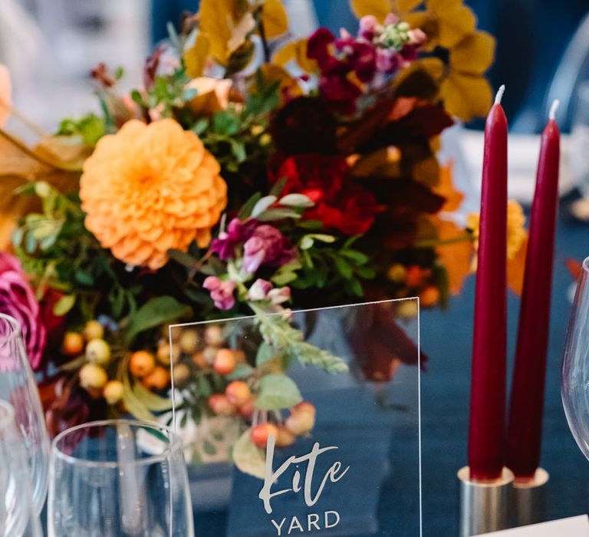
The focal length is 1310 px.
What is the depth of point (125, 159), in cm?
85.1
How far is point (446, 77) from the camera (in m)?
0.98
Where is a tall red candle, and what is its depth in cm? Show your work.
Location: (490, 307)
Opposite edges: (484, 479), (502, 86)
Apparent size = √((502 − 484)² + (479 − 86)²) = 393 px
Real size ≈ 23.7 cm
Distance from the camera = focal length × real size ÷ apparent size = 1310 × 23.7 ÷ 393 = 79.0 cm
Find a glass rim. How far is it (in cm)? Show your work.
Location: (116, 464)
Opposite edges: (51, 446), (180, 439)
Apparent size = √((180 − 51)² + (446 − 439)²) = 129 px
Real size ≈ 6.4 cm
Distance from the camera = focal length × real size ÷ apparent size = 1310 × 6.4 ÷ 129 = 65.0 cm
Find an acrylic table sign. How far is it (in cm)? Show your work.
Location: (301, 420)
Opposite edges: (161, 418), (419, 425)
Apparent size = √((419 − 161)² + (425 − 418)²) = 258 px
Real size ≈ 14.9 cm
Distance from the camera = focal length × real size ÷ apparent size = 1310 × 14.9 ÷ 258 = 75.7 cm
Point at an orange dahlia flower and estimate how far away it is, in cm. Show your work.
Location: (152, 191)
Opposite edges: (90, 231), (208, 153)
Apparent size = √((208 − 90)² + (231 − 153)²) = 141 px
Real size ≈ 9.2 cm
Distance from the camera = focal length × real size ÷ apparent size = 1310 × 9.2 ÷ 141 = 85.5 cm
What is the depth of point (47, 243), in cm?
87.9
